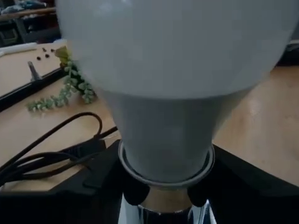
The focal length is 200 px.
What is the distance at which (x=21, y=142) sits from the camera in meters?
0.25

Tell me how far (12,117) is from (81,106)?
4.69 inches

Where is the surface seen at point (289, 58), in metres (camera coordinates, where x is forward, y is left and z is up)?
(0.342, -0.233, 0.090)

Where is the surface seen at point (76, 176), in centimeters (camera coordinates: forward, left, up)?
(6.6, 2.4, -2.2)

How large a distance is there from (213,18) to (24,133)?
30.0 cm

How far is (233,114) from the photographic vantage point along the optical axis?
9.58 inches

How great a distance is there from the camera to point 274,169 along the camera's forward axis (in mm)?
166

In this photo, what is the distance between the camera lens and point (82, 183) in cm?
6.1

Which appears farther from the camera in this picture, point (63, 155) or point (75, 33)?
point (63, 155)

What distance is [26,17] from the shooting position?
2939 mm

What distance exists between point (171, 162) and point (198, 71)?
34 mm

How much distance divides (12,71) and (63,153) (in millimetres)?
541

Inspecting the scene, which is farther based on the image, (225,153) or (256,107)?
(256,107)

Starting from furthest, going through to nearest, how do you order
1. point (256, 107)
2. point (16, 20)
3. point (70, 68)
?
point (16, 20) > point (70, 68) > point (256, 107)

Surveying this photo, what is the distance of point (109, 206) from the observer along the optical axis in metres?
0.07

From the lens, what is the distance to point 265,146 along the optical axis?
0.621 feet

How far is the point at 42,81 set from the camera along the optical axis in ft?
1.39

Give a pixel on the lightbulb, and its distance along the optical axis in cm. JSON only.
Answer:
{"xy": [173, 93], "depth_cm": 4.7}
